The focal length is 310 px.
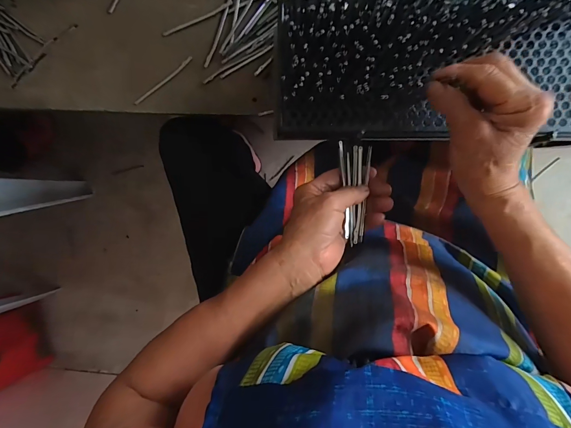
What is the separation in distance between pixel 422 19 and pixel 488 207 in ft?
0.633

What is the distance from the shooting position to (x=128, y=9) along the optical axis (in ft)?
1.472

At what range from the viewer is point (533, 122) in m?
0.236

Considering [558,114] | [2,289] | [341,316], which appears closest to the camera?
[341,316]

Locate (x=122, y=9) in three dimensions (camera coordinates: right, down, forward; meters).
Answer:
(-0.234, -0.293, 0.450)

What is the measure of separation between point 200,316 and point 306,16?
12.40 inches

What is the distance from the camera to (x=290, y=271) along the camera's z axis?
291mm

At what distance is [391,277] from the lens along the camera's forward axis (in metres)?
0.305

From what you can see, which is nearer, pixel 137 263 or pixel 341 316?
pixel 341 316

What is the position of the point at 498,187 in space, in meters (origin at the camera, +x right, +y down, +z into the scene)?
(0.180, -0.022, 0.265)

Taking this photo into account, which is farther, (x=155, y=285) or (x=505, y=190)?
(x=155, y=285)

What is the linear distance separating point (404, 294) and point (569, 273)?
0.431 ft

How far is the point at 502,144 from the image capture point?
0.818ft

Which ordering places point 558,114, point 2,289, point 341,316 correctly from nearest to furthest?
point 341,316, point 558,114, point 2,289

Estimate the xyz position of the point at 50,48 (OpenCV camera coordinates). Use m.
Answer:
(-0.347, -0.244, 0.464)

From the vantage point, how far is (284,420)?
165mm

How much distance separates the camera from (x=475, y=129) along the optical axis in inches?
10.07

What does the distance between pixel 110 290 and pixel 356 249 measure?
970 millimetres

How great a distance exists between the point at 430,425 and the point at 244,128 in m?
0.839

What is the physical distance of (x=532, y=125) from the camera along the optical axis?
238mm

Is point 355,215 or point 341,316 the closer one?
point 341,316

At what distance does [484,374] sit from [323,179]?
0.215m

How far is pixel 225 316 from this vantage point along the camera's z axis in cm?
29.4
